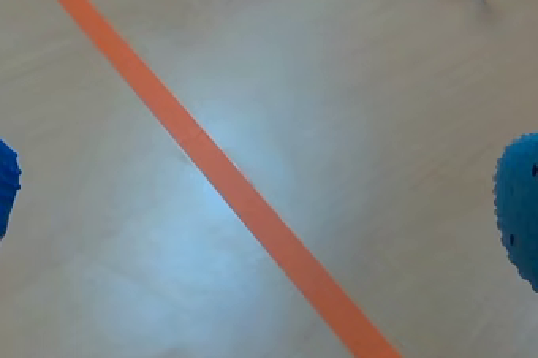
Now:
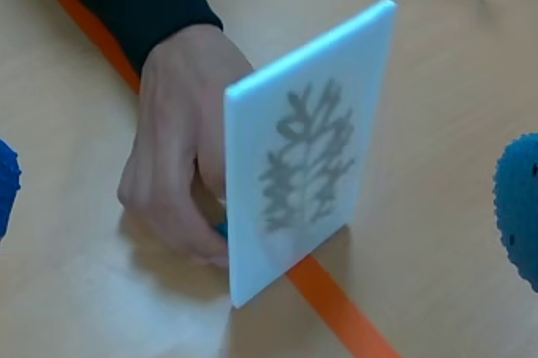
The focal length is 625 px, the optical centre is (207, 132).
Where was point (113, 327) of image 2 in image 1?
[113, 326]
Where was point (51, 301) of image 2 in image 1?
[52, 301]
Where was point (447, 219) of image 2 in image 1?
[447, 219]
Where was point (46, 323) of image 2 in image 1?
[47, 323]
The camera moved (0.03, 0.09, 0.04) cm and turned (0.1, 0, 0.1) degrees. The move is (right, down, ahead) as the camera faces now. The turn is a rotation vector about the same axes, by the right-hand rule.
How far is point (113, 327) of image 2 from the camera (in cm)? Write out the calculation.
Same point in image 1: (113, 326)
Lens distortion: small
Without the rotation = (113, 326) rotated by (-0.1, 0, -0.1) degrees = (113, 327)
Parallax in x = 113 - 113 = 0 px, too small to triangulate
Depth ≈ 31.8 cm
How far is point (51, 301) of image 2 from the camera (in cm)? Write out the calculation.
Same point in image 1: (52, 301)
Lens distortion: small
Without the rotation = (52, 301) rotated by (-0.1, 0, -0.1) degrees = (52, 302)
Parallax in x = 52 - 51 = 1 px, too small to triangulate
Depth ≈ 32.5 cm
